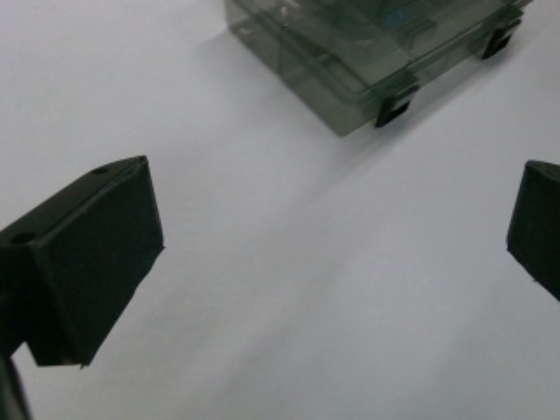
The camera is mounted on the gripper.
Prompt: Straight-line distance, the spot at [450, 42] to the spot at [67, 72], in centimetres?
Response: Roughly 24.2 cm

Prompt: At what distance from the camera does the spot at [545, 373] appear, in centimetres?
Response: Roughly 17.8 cm

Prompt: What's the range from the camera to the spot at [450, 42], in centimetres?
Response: Roughly 22.8 cm

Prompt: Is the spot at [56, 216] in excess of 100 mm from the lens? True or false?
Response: False

